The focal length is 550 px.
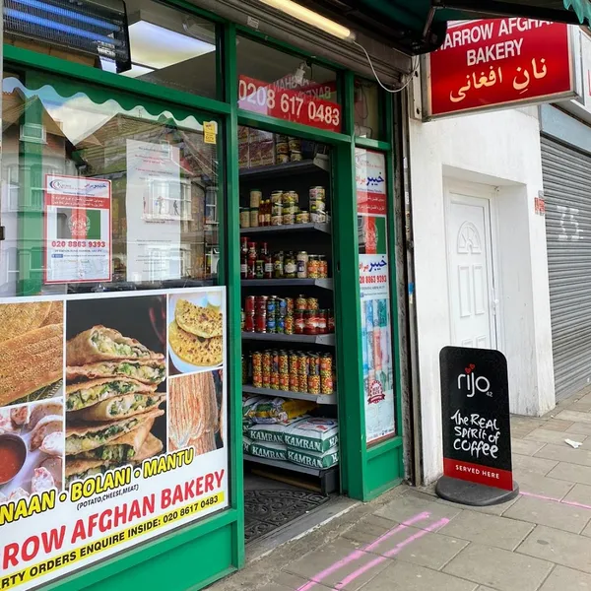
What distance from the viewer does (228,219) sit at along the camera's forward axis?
320 centimetres

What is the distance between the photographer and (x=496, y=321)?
6594 mm

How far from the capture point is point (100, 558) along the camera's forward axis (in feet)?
8.44

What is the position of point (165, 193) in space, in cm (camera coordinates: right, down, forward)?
(-69, -55, 297)

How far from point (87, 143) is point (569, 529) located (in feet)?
12.2

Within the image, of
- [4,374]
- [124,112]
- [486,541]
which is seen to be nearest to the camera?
[4,374]

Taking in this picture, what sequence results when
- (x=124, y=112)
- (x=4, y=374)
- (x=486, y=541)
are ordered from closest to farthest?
(x=4, y=374)
(x=124, y=112)
(x=486, y=541)

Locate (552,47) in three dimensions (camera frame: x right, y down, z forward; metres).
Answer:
(1.86, -1.80, 4.03)

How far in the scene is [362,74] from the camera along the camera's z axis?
13.7 feet

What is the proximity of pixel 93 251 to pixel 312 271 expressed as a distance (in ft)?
6.51

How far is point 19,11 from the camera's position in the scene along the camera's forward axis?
2.38 meters

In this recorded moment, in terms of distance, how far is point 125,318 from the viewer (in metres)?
2.70

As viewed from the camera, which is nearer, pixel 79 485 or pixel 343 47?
pixel 79 485

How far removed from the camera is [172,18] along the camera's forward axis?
2.98 metres

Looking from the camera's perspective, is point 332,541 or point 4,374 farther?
point 332,541

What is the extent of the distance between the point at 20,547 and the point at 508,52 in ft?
14.6

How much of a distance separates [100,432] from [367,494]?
7.45ft

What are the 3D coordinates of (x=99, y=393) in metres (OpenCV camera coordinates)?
(-0.91, 0.46, 2.59)

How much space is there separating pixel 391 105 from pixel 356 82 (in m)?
0.41

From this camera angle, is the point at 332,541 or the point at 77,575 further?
the point at 332,541

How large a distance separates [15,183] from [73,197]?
250 millimetres

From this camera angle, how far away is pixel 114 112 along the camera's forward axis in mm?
2727

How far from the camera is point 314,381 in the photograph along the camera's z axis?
4258 mm
